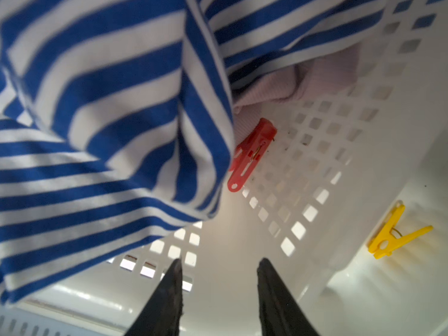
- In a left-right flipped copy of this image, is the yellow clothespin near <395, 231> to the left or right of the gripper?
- left
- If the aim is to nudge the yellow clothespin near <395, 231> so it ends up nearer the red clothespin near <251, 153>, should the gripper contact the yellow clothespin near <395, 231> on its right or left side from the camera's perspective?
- right
